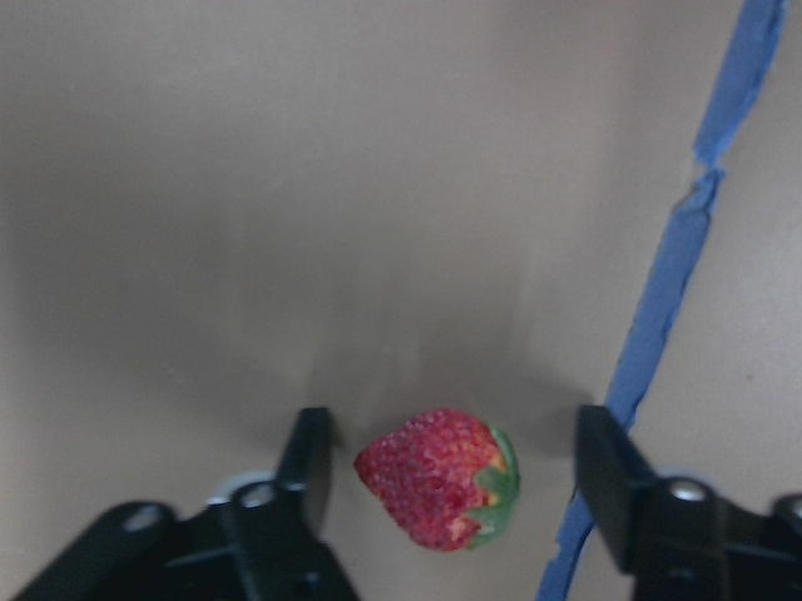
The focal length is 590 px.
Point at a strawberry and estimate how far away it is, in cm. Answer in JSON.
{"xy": [441, 475], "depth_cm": 12.5}
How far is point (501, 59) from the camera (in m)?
0.115
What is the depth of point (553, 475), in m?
0.155
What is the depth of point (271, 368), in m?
0.142
